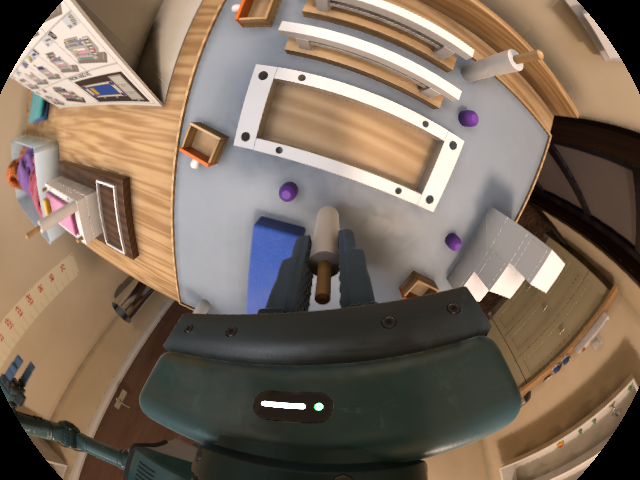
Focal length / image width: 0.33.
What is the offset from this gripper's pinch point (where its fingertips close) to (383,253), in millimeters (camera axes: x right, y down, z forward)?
(73, 13, 99)

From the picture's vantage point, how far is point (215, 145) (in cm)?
18.1

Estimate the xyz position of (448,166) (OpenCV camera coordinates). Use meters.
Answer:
(0.128, -0.073, 0.176)

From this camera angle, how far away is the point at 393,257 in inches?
9.99

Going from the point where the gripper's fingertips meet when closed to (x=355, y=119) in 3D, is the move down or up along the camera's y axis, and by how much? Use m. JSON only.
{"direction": "up", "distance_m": 0.119}

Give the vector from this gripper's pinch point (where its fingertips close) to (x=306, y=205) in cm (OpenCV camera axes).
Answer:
(-1.9, -4.1, 7.6)

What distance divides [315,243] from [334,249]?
0.015 m

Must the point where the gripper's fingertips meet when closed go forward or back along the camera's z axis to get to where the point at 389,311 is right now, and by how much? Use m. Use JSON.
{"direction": "back", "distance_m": 0.094}

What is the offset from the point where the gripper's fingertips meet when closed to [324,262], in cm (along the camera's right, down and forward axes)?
(-0.2, 1.0, -2.9)

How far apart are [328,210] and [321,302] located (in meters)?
0.100

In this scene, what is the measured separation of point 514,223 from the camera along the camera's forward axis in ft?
0.542

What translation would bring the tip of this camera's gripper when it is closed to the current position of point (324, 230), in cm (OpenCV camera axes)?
(-0.2, -1.0, -0.5)

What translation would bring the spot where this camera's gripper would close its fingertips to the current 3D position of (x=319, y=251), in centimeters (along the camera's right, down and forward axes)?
(-0.5, 0.4, -2.9)

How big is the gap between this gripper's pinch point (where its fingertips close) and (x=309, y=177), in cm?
9.3

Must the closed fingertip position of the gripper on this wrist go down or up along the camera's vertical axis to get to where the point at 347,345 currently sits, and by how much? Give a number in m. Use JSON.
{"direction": "down", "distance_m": 0.025}

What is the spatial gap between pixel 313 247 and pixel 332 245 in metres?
0.012

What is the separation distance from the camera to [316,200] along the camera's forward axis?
226mm

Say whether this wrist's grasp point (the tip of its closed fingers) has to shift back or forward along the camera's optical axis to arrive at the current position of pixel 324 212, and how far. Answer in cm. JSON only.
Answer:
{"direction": "forward", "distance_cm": 2.8}

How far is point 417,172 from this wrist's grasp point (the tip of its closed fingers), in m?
0.131

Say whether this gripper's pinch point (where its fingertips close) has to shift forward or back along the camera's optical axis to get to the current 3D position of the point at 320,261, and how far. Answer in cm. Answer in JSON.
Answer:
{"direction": "back", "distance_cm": 2.7}
